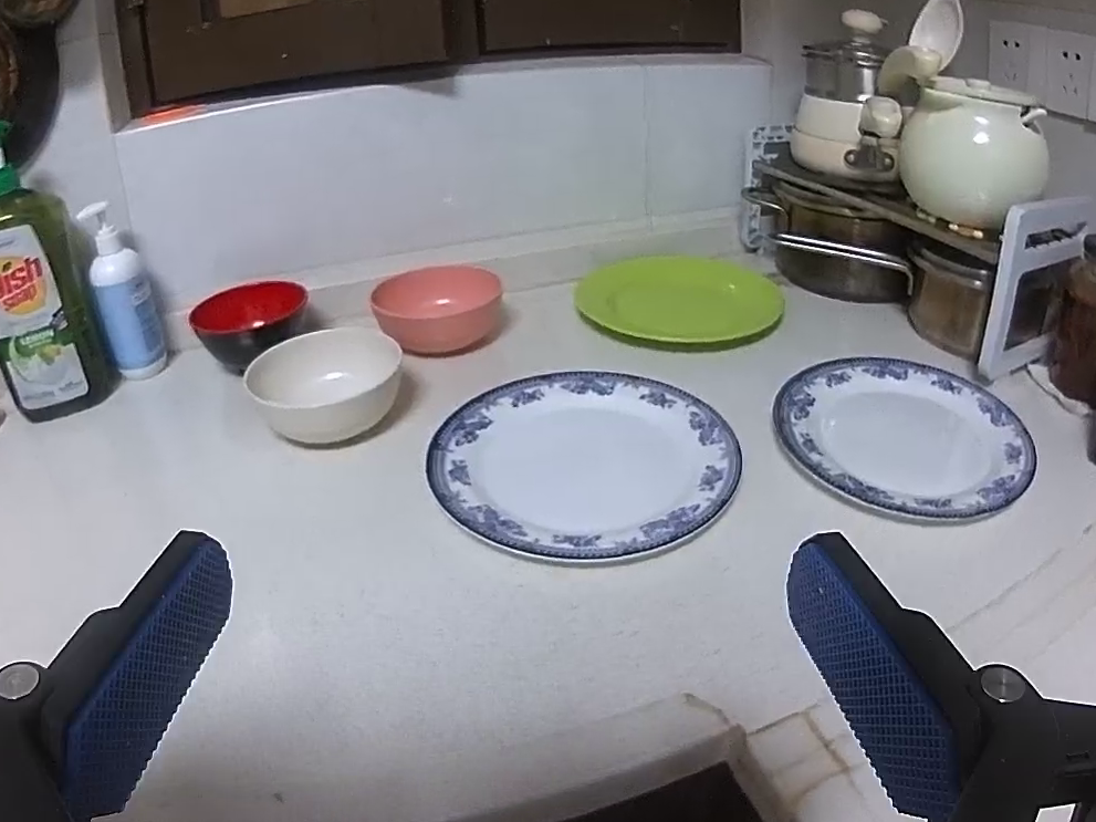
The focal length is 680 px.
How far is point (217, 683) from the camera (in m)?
0.310
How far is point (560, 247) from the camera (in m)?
0.772
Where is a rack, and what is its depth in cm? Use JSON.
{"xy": [1024, 288], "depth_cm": 47.6}
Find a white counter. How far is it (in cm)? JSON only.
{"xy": [389, 635], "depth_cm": 34.4}
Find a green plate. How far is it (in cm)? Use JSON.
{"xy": [679, 298], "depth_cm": 71.7}
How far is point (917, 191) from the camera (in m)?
0.548
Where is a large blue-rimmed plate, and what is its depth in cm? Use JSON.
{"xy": [585, 464], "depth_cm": 47.4}
